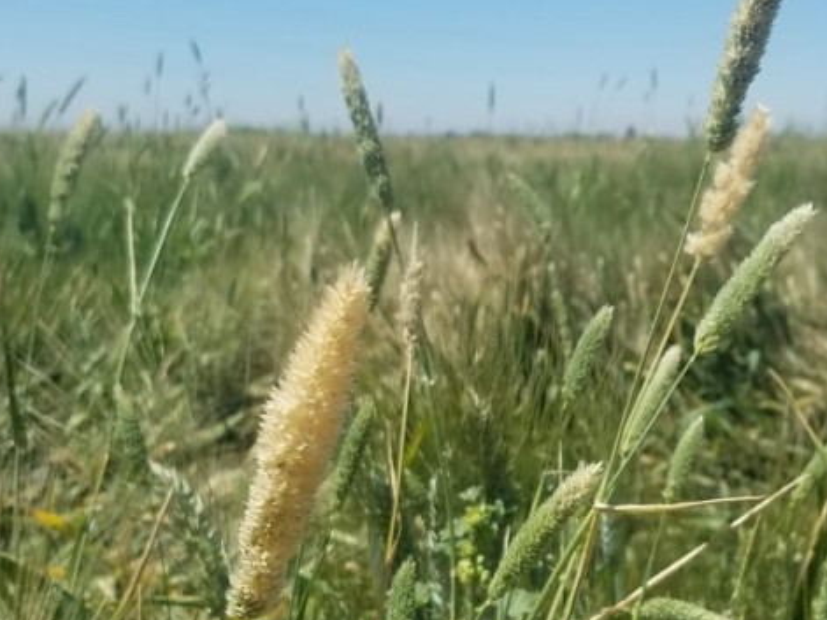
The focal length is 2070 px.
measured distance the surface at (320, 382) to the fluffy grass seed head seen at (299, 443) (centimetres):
1.2
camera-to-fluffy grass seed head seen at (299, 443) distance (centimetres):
37.6
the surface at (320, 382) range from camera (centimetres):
37.3
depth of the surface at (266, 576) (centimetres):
39.0
